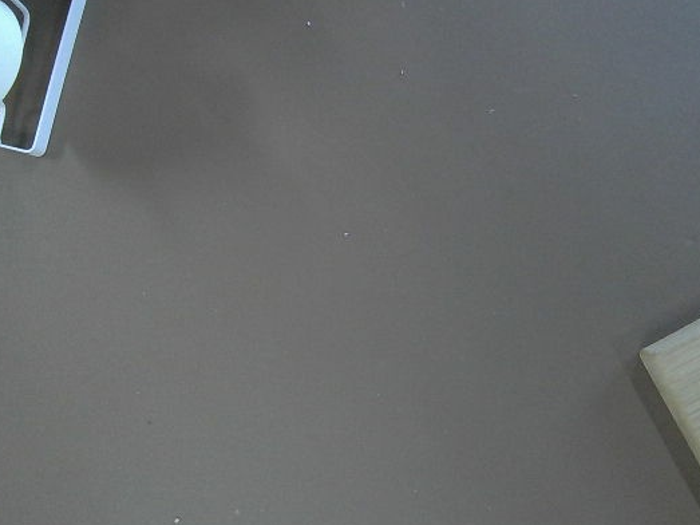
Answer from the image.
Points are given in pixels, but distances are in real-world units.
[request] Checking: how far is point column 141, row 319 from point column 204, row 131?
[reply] Roughly 12.0 cm
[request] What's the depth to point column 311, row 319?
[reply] Roughly 37.1 cm
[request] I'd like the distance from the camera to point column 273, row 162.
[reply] Roughly 37.5 cm
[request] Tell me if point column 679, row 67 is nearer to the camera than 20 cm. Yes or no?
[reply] No
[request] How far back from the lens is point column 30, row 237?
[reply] Roughly 37.2 cm
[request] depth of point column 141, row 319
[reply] Roughly 37.1 cm
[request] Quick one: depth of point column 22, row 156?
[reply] Roughly 37.4 cm
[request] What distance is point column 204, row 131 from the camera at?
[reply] Roughly 37.5 cm
